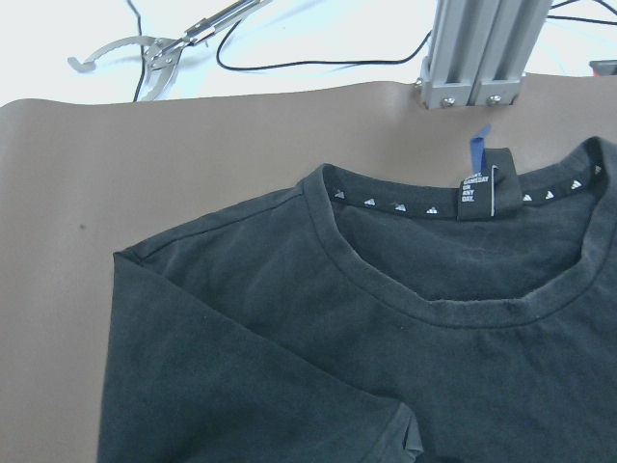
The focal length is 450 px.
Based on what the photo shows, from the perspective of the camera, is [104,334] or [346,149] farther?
[346,149]

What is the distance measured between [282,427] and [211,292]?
0.09 m

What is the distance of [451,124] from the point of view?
1.065 feet

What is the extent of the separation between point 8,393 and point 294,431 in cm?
17.3

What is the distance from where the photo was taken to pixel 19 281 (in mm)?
301

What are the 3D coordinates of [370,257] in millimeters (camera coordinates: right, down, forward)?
(38, 14, 280)

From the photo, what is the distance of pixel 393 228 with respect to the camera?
288 mm

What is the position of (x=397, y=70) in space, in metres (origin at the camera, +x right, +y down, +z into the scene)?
(0.100, -0.185, 0.508)

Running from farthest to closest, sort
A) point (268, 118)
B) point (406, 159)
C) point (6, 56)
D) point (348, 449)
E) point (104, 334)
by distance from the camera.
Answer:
point (6, 56) → point (268, 118) → point (406, 159) → point (104, 334) → point (348, 449)

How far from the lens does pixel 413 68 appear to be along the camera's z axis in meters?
0.51

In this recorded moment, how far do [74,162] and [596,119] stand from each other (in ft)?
1.27

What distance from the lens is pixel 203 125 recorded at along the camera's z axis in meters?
0.35

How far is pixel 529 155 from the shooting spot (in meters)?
0.31

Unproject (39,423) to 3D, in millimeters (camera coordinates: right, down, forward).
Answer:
(-154, 109, 255)

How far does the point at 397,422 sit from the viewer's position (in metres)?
0.24

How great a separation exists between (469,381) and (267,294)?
124mm

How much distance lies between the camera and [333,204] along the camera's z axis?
0.30m

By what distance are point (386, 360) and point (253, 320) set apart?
0.265 ft

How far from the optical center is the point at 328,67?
0.52m

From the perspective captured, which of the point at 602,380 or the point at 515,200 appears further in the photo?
the point at 515,200

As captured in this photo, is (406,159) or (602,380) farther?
(406,159)

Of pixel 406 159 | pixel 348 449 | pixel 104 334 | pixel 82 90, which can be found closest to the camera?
pixel 348 449

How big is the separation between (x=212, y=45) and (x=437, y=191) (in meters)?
0.38
